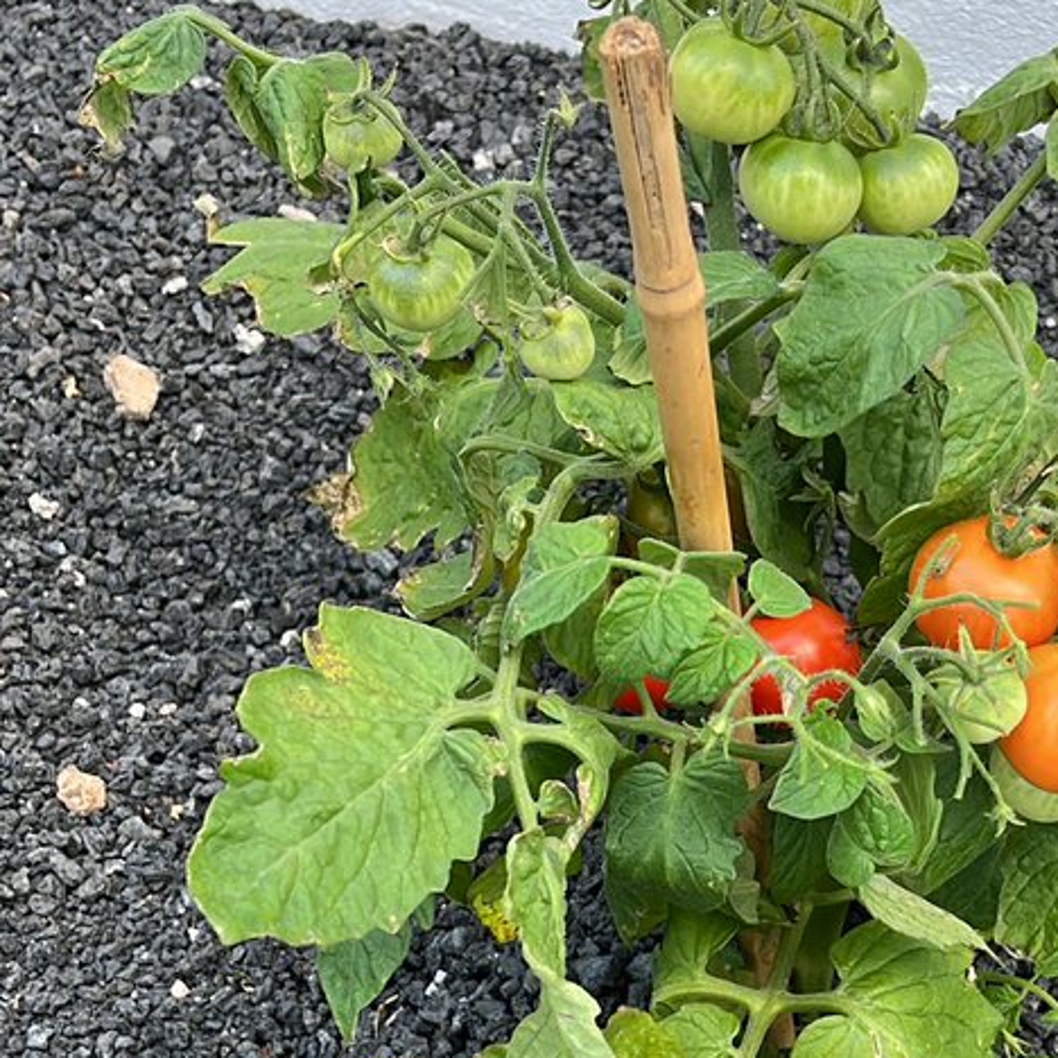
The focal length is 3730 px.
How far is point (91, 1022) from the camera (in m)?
1.366
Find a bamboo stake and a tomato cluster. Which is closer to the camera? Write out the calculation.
Bamboo stake: pixel (665, 274), depth: about 98.8 cm
Tomato cluster: pixel (821, 41), depth: about 109.3 cm
Comparison: 98.8 < 109.3
Answer: bamboo stake
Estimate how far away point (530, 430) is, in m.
1.111
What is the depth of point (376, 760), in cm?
101.1
